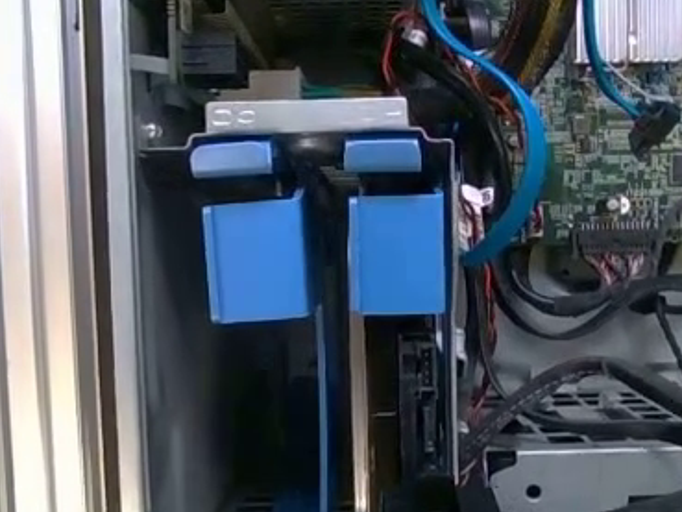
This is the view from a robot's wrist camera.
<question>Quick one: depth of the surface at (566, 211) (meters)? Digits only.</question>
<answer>0.291</answer>
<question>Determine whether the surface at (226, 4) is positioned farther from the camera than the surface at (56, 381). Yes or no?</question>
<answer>No</answer>
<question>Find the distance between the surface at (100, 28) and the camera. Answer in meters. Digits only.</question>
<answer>0.152</answer>
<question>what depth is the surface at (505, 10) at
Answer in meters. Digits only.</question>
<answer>0.284</answer>
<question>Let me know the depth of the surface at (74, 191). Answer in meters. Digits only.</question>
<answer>0.326</answer>
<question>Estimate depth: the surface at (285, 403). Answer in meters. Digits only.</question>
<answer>0.308</answer>
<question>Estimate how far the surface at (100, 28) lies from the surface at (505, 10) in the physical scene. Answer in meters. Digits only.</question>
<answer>0.180</answer>
